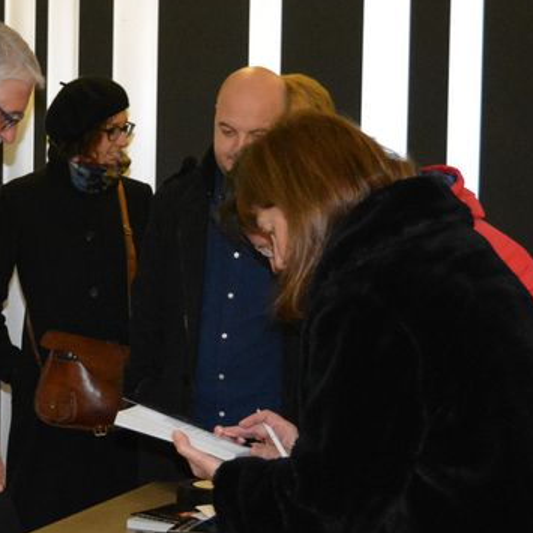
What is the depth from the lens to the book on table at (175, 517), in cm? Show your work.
Edge pixels: (125, 524), (214, 512)
Physical size across the view ~ 20.3 cm
Apparent size = sqrt((214 - 125)**2 + (524 - 512)**2) = 90 px
Focal length ~ 1650 px
Distance from the camera = focal length * physical size / apparent size = 1650 * 20.3 / 90 = 372.2 cm
